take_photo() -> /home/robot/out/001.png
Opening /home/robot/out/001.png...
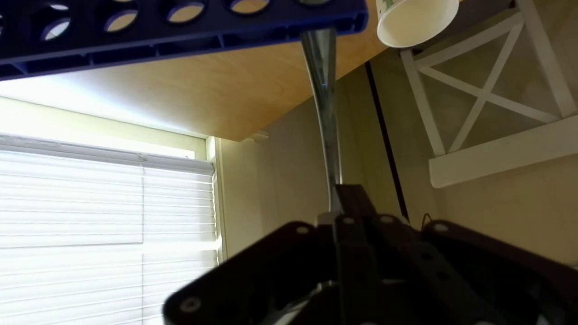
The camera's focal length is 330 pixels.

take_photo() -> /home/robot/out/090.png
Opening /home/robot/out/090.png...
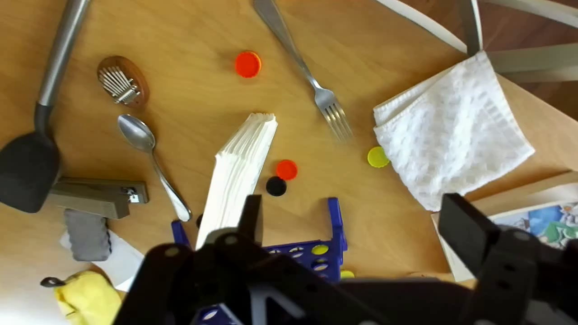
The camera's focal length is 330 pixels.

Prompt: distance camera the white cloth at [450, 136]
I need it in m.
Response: 0.415 m.

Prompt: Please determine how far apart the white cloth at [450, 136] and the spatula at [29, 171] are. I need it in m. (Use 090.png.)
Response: 0.601 m.

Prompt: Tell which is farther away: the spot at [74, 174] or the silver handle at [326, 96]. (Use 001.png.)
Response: The spot at [74, 174].

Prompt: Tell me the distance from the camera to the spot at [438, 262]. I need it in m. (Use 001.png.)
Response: 0.095 m.

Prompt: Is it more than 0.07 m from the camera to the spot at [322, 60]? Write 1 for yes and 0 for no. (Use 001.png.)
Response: 1

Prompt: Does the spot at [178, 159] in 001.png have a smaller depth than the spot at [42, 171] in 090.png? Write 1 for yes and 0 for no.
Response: 0

